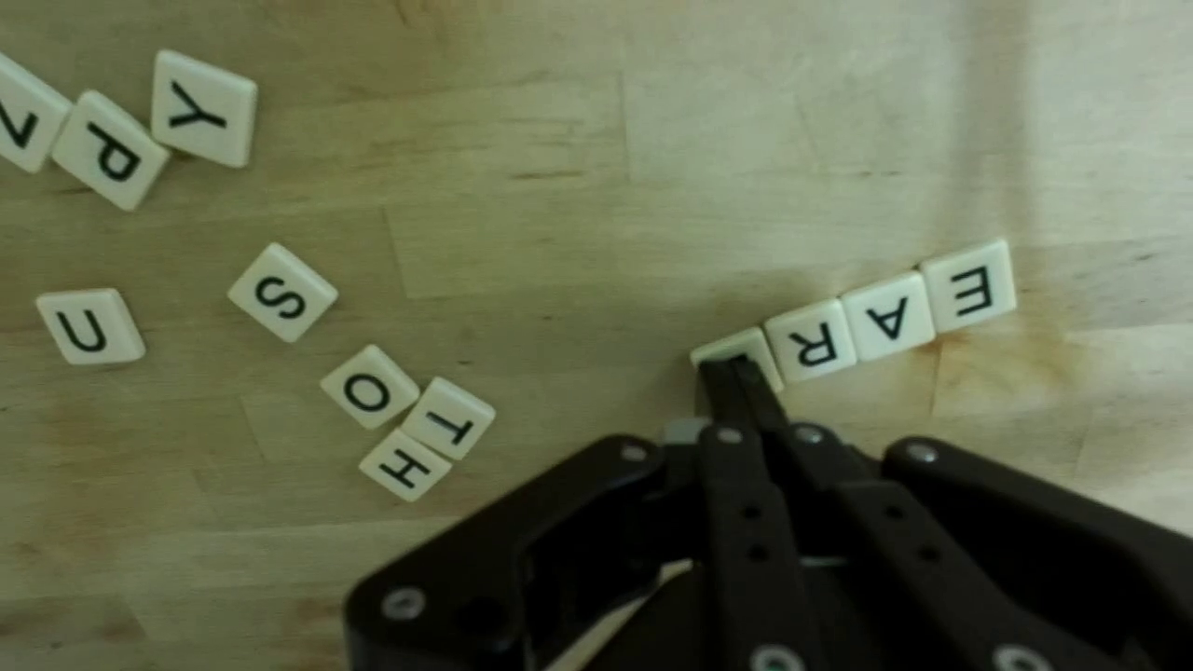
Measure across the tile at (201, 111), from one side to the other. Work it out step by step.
Physical size ≈ 1.9 cm
Opposite edges: (187, 152), (217, 67)
Size in pixels = √((217 − 187)² + (152 − 67)²) = 90 px
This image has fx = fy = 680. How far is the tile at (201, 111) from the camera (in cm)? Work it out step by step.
Distance = focal length × physical size ÷ size in pixels = 680 × 1.9 ÷ 90 = 14.4 cm
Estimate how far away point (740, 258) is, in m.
0.160
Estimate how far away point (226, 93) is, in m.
0.139
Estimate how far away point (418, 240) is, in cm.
15.9
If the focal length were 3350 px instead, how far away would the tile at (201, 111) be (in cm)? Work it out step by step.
Distance = focal length × physical size ÷ size in pixels = 3350 × 1.9 ÷ 90 = 70.7 cm
